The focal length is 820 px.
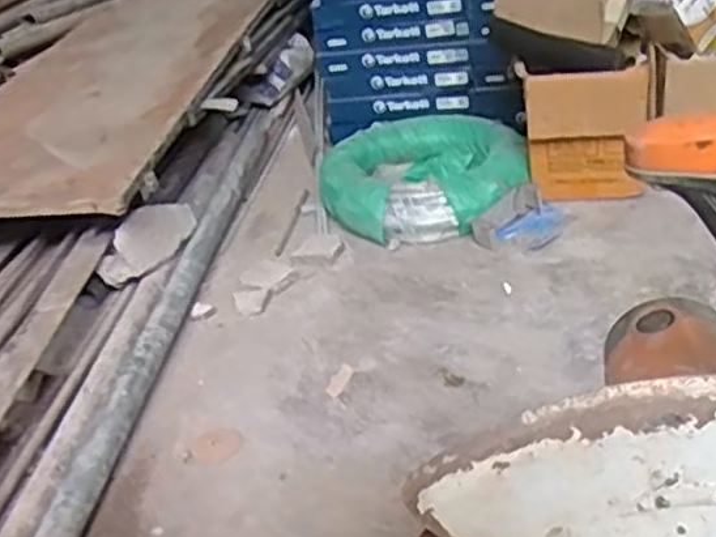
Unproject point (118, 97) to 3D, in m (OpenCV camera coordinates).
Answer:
(-0.460, -0.328, 1.713)

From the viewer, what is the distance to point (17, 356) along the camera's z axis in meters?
1.258

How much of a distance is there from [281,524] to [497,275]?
0.609 m

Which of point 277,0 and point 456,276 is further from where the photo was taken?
point 277,0

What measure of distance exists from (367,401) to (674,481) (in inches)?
34.67

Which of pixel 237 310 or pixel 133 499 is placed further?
pixel 237 310

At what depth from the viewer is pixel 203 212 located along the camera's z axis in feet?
5.420

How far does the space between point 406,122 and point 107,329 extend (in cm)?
83.2

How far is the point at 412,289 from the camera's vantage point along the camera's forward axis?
4.682 feet

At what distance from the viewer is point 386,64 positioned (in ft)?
6.073

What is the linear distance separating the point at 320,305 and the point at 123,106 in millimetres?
571

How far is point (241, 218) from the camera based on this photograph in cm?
172.8

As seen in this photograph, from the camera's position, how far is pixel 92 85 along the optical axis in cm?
176.6

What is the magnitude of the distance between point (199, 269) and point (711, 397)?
49.78 inches

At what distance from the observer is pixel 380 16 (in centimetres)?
179.6

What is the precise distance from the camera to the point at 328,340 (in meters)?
1.341

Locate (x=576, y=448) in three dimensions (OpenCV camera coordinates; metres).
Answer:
(0.094, 0.077, 0.341)

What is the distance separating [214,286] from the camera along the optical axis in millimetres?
1501

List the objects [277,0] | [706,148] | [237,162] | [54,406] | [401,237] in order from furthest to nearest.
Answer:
[277,0] → [237,162] → [401,237] → [54,406] → [706,148]

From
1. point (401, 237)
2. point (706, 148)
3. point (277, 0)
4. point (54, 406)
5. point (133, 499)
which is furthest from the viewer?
point (277, 0)

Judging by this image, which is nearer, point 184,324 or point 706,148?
point 706,148

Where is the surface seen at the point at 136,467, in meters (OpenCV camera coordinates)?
(-0.298, 0.271, 1.138)

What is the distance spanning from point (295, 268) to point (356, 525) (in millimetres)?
629
